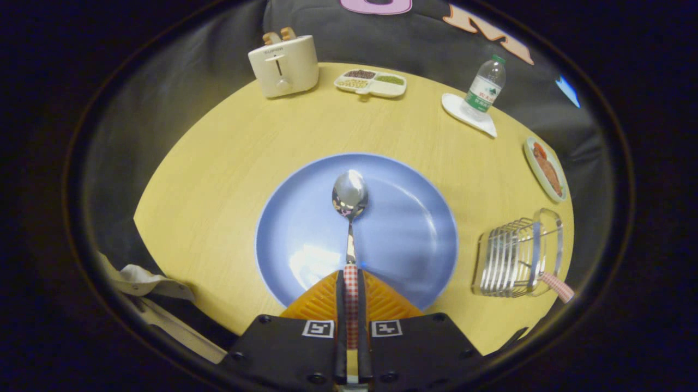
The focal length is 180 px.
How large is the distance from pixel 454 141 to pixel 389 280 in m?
0.28

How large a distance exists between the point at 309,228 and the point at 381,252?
8.5 centimetres

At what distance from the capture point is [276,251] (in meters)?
0.18

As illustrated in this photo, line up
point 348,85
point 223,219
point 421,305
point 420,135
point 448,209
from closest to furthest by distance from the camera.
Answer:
1. point 421,305
2. point 448,209
3. point 223,219
4. point 420,135
5. point 348,85

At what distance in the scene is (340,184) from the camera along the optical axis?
0.20 meters

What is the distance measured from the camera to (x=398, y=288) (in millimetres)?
165

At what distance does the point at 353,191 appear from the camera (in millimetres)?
200

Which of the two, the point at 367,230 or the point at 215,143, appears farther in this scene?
the point at 215,143

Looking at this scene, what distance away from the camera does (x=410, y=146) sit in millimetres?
257

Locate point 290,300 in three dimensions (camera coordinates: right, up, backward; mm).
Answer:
(-63, -113, -147)

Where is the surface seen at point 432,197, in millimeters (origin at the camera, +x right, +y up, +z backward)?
(92, 8, -191)

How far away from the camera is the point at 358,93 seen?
294 millimetres

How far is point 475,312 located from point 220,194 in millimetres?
430

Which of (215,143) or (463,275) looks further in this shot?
(215,143)

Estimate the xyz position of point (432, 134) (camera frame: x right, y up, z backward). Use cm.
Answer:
(13.8, 13.7, -26.9)

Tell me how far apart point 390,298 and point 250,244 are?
18.3cm

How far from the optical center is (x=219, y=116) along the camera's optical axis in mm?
316

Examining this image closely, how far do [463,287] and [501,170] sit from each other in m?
0.25

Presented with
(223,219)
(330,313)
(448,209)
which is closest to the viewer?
(330,313)

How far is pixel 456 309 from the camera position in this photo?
0.16 m

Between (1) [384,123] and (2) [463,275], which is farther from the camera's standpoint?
(1) [384,123]

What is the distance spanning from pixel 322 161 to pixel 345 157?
2.8cm

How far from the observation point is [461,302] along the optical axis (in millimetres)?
164
